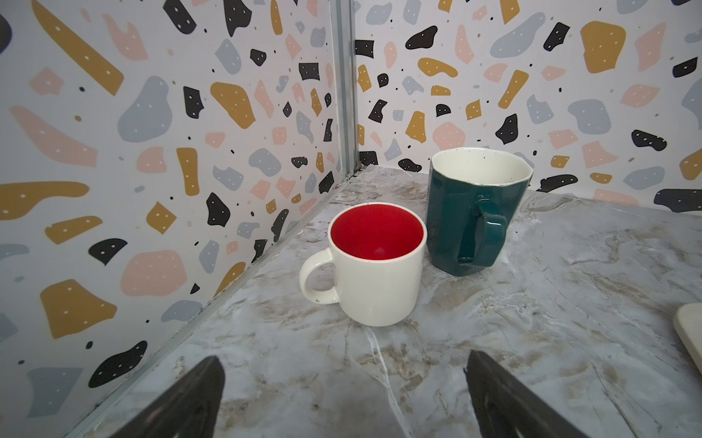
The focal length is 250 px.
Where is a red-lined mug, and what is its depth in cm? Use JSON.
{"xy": [376, 234], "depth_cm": 25.3}
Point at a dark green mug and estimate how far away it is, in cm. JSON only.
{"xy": [459, 239], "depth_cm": 23.1}
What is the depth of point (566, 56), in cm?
33.1
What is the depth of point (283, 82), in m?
0.363
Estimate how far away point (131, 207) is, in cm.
23.4
